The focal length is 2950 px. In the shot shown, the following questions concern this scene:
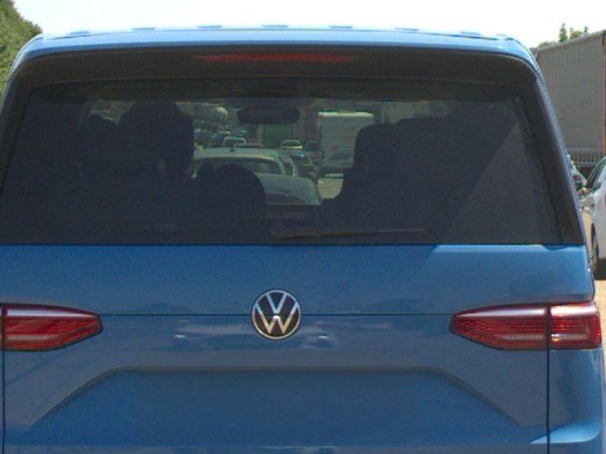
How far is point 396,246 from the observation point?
772 centimetres

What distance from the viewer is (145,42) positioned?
804cm

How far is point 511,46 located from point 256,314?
127 cm

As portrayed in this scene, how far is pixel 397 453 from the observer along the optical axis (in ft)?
25.4

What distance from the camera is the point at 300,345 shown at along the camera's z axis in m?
7.66

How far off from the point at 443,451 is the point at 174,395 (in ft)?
2.37

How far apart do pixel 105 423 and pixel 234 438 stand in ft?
1.13

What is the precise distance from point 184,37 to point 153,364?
929 mm

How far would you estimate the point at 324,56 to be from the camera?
7.69 meters

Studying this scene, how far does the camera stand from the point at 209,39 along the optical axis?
8.21m

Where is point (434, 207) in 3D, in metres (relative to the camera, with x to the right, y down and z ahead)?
(0.36, -0.05, 8.02)

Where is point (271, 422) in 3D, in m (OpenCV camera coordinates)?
(-0.08, 0.51, 7.73)

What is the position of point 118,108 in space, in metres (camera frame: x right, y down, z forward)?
(-0.50, -0.32, 7.94)

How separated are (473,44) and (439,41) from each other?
20 cm

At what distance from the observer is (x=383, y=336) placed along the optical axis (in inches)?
303

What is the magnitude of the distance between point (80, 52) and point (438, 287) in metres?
1.18

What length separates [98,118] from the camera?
7924 millimetres

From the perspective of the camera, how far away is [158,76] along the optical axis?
25.5ft
